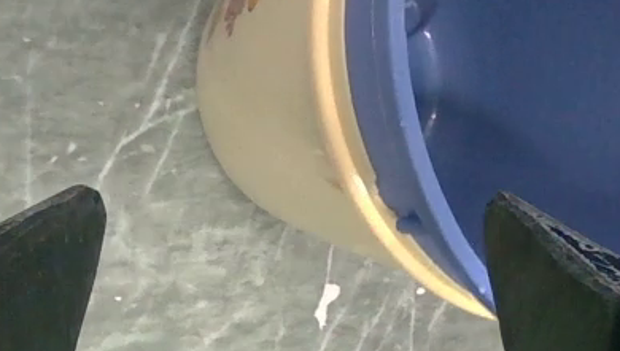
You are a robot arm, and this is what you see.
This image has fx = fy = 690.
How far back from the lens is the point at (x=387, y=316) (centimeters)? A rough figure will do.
About 54 centimeters.
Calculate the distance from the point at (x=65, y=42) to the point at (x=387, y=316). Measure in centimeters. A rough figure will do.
About 31 centimeters.
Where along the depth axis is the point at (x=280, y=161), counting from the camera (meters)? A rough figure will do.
About 0.34 meters.
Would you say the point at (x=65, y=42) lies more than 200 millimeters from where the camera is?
Yes.
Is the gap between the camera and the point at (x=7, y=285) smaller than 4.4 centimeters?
No.
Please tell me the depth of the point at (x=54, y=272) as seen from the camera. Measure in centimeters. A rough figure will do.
About 12 centimeters.
